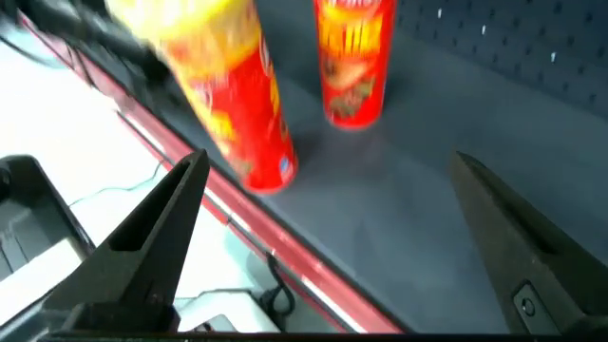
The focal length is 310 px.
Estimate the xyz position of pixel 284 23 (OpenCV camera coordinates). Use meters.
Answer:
(-0.025, -0.206, 0.429)

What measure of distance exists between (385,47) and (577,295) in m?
0.228

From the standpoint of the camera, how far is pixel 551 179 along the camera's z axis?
285 mm

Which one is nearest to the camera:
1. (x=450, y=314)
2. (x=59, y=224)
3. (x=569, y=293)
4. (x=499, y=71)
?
(x=569, y=293)

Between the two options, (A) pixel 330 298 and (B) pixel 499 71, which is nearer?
(A) pixel 330 298

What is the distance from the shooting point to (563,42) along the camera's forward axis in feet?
0.957

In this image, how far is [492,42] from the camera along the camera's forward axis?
1.098 feet

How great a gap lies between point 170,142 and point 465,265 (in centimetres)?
33.1

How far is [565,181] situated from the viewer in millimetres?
282

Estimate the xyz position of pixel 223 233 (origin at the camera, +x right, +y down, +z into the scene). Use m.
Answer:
(-0.316, 0.245, 1.254)

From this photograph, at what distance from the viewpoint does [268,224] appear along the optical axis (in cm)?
29.9

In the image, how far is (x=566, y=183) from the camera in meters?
0.281

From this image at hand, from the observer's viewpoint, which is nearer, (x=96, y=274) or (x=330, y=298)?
(x=96, y=274)

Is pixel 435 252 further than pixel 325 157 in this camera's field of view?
No

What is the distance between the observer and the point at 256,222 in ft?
1.014

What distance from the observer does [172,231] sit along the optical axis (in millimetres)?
88

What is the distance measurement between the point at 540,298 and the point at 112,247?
4.05 inches

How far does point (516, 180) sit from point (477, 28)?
16.9cm

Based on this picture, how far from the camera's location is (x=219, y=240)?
1248 millimetres

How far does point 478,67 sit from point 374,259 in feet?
0.832

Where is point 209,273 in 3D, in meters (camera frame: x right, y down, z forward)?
(-0.362, 0.393, 1.215)

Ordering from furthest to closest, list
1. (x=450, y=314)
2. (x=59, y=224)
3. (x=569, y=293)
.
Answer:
(x=59, y=224)
(x=450, y=314)
(x=569, y=293)

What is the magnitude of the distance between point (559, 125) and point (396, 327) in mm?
257
